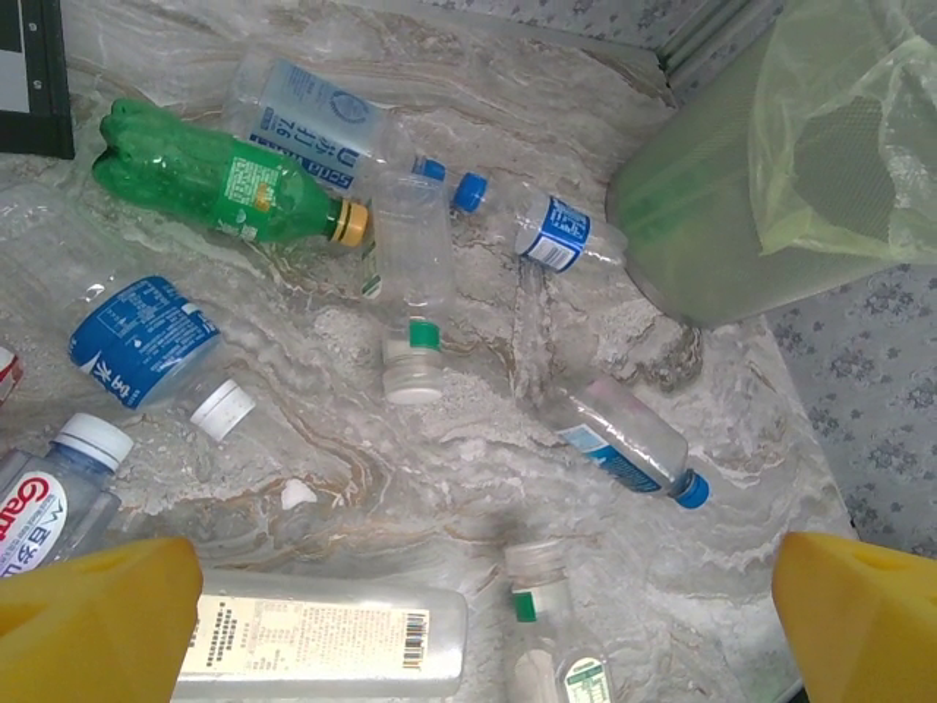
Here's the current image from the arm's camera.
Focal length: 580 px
To shift a zoomed-in viewing window from the blue cap at <473, 183> over to the white cap at <90, 435>, would the window move right or left?
Answer:
Left.
Sorting objects by depth in ascending order, with depth measured from the camera, which comes first, the white cap at <90, 435> or the blue cap at <473, 183>?
Answer:
The white cap.
For an arm entering from the right edge of the camera's view, which of the white cap at <90, 435> or the blue cap at <473, 183> is first in line?
Answer:
The blue cap.
